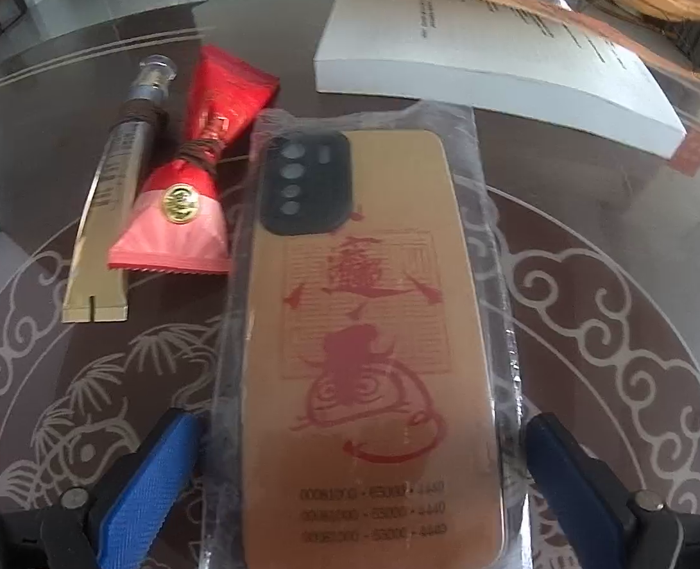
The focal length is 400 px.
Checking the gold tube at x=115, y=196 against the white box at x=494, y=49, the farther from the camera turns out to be the white box.
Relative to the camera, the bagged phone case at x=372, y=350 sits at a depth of 11 cm.
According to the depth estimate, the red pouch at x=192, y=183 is 12 cm from the camera.
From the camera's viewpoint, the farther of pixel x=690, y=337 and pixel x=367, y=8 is pixel x=367, y=8.
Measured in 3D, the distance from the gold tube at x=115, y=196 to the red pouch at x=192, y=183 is 4 cm.
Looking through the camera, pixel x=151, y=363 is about 12 cm away.
